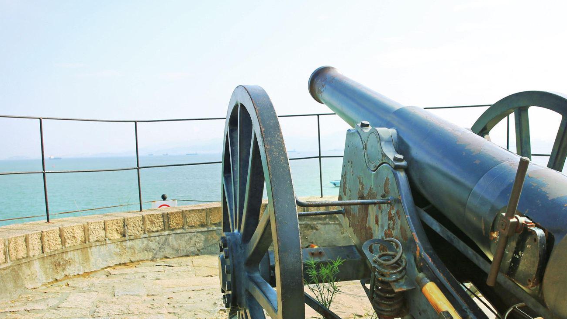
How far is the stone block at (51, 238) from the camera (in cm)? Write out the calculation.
Endpoints: (50, 228), (50, 251)
Real size ~ 21.2 cm
Size in pixels = 251 - 228 = 23 px
Focal length ~ 550 px
Distance from the camera = focal length * real size / size in pixels = 550 * 21.2 / 23 = 507.0 cm
